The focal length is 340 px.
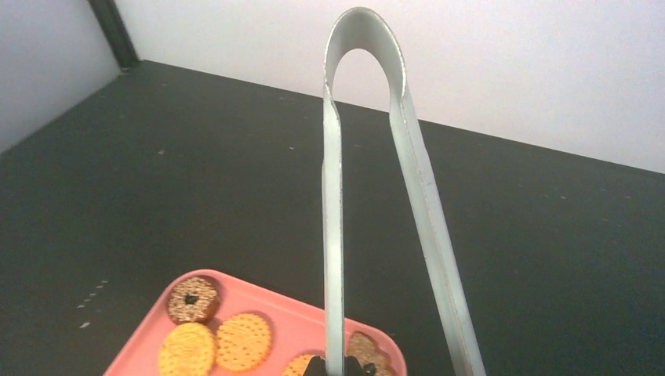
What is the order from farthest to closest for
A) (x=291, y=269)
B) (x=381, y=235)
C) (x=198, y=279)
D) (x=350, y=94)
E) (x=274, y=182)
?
(x=350, y=94)
(x=274, y=182)
(x=381, y=235)
(x=291, y=269)
(x=198, y=279)

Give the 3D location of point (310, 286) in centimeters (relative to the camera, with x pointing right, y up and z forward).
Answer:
(-1.8, -9.3, 32.4)

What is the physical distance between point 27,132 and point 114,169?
0.21 metres

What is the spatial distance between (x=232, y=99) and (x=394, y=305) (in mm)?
396

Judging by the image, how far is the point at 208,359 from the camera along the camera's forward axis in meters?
0.26

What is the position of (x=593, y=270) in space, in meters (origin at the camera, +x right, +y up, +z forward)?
(0.266, -0.082, 0.337)

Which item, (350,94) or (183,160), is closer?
(183,160)

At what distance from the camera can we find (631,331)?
0.30 meters

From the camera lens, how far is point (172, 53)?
60.6 cm

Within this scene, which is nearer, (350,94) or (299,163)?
(299,163)

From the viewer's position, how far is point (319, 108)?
0.52 metres

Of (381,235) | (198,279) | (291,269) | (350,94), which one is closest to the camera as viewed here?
(198,279)

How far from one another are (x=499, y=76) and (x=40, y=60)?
0.68m

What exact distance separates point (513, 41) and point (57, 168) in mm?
585

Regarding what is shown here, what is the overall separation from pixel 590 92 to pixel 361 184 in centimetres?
29.7

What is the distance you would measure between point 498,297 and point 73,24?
0.73 m

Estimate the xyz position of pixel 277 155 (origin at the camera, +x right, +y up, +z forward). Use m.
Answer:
(-0.068, 0.044, 0.447)

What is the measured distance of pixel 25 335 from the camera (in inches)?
11.44

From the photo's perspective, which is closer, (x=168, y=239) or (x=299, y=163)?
(x=168, y=239)

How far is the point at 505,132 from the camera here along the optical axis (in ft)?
1.58

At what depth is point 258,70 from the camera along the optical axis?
0.56 m

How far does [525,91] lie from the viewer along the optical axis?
432mm

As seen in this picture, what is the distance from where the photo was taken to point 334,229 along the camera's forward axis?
4.01 inches
